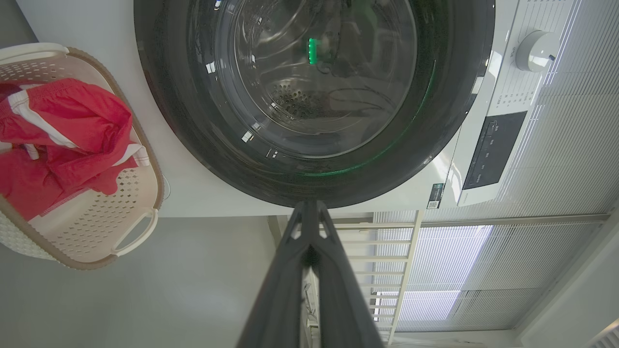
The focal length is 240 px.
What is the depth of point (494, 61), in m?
0.331
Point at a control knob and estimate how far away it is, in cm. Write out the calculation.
Pixel: (534, 49)
Edges: (533, 72), (541, 30)
Size in the image = √((541 − 533)² + (72 − 30)²) = 43 px
True size ≈ 5.6 cm
Depth = focal length × true size / size in the image = 240 × 5.6 / 43 = 31.3 cm
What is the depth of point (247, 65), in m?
0.386
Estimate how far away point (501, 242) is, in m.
1.783
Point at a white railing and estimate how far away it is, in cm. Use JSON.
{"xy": [380, 259], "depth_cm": 176.6}
